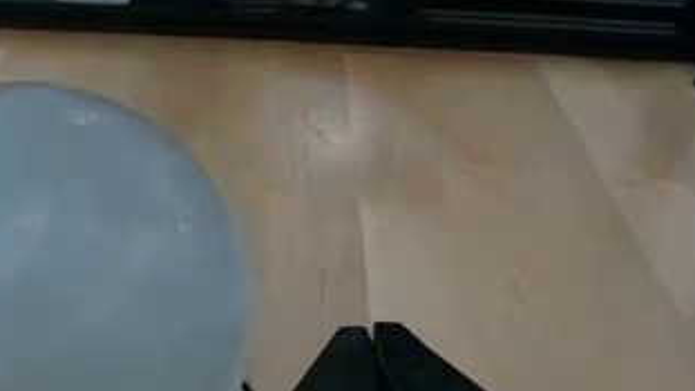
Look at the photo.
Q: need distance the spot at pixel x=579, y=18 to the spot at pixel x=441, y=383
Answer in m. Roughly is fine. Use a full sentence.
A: The spot at pixel x=441, y=383 lies at a distance from the spot at pixel x=579, y=18 of about 0.48 metres.
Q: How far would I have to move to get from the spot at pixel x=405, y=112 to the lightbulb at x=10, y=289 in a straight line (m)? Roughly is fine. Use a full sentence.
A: The distance of the spot at pixel x=405, y=112 from the lightbulb at x=10, y=289 is about 0.35 metres.
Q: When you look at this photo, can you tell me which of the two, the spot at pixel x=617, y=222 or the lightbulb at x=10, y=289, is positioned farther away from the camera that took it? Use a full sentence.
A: As for the spot at pixel x=617, y=222 and the lightbulb at x=10, y=289, the farther away is the spot at pixel x=617, y=222.
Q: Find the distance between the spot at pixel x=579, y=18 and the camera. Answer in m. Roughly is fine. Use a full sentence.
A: The spot at pixel x=579, y=18 lies at roughly 0.52 metres from the camera.
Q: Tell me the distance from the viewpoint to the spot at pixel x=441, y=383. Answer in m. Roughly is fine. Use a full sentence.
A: In this image, the depth of the spot at pixel x=441, y=383 is roughly 0.08 metres.
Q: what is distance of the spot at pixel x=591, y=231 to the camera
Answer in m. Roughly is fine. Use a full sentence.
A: From the lens, the spot at pixel x=591, y=231 is about 0.35 metres away.
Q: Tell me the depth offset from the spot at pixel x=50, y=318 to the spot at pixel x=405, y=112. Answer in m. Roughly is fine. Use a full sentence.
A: The front-to-back separation from the spot at pixel x=50, y=318 back to the spot at pixel x=405, y=112 is 0.33 metres.
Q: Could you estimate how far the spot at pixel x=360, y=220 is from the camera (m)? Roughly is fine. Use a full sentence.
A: The spot at pixel x=360, y=220 has a depth from the camera of 0.34 metres.
